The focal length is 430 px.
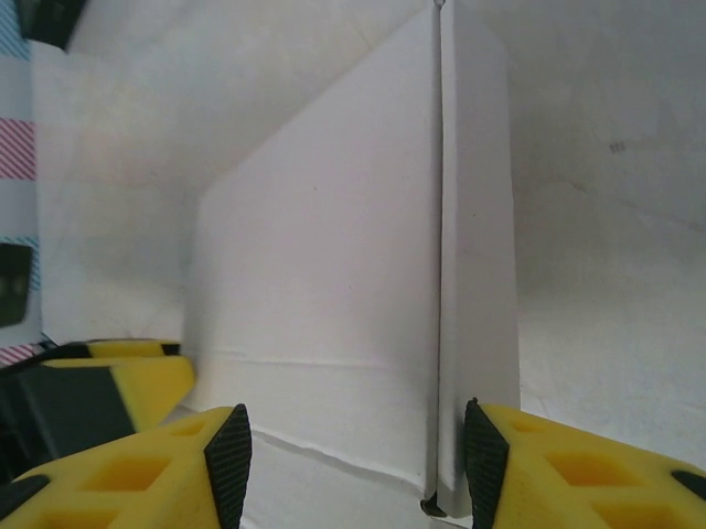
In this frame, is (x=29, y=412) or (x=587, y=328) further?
(x=29, y=412)

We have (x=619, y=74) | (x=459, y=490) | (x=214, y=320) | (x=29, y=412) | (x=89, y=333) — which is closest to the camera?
(x=459, y=490)

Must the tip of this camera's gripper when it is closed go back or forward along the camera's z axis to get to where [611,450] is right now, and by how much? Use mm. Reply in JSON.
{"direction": "back", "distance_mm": 26}

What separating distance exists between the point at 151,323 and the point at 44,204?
0.343 m

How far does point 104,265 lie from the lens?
1.536 feet

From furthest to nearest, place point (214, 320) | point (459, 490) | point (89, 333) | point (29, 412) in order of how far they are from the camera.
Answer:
point (89, 333) > point (214, 320) > point (29, 412) > point (459, 490)

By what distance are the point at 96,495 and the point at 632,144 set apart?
0.174 m

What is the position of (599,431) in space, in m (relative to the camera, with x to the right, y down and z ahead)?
(0.094, 0.062, 0.160)

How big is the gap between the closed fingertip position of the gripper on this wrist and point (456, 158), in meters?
0.081

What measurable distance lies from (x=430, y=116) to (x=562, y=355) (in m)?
0.104

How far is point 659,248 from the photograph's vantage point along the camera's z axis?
0.144 meters

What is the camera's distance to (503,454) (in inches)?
2.68

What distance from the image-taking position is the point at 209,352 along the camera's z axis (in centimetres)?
22.2

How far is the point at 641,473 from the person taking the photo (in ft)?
0.198

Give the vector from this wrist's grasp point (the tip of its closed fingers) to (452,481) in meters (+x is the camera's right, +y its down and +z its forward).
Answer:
(0.023, 0.015, 0.007)

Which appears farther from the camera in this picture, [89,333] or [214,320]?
[89,333]

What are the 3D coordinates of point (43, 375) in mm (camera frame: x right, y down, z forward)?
(-129, 46, 182)

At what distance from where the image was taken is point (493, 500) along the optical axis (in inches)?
2.87

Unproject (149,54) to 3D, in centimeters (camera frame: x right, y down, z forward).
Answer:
(-17.0, -18.1, 36.8)

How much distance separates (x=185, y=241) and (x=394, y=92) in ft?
0.823

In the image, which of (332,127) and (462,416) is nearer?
(462,416)

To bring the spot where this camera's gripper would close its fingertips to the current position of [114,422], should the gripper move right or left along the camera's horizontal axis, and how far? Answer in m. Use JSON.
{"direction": "left", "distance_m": 0.103}

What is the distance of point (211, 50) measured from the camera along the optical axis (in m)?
0.306

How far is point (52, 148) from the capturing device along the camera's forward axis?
558 millimetres

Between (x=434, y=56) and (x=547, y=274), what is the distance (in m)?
0.091

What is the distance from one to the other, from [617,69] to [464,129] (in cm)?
6.5

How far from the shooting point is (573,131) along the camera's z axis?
0.158 metres
